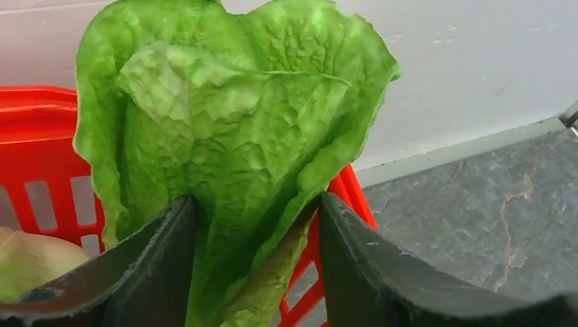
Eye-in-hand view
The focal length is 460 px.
the upright green leafy lettuce near (229, 126) depth from viewpoint: 11.7 cm
closer one (the point at (253, 294), the point at (150, 61)): the point at (150, 61)
lens-to-point at (141, 158) distance: 12.6 cm
